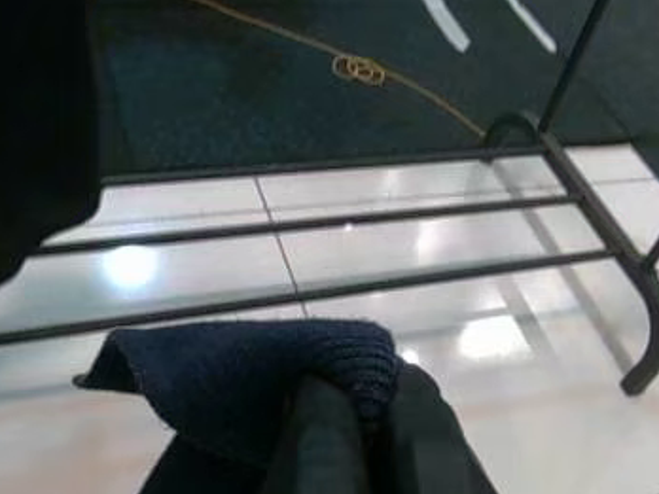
I'd like to know which is nearer the camera: the point at (495,101) or the point at (436,451). point at (436,451)
The point at (154,106) — depth, in cm? 119.2
what depth is the point at (319,139) at
(in cm) 121.1
So how far away from us is the point at (610,347) in this picture, in cm? 104.3
Next, the distance between the point at (495,101) and the point at (319,139). (in cm) 35.7
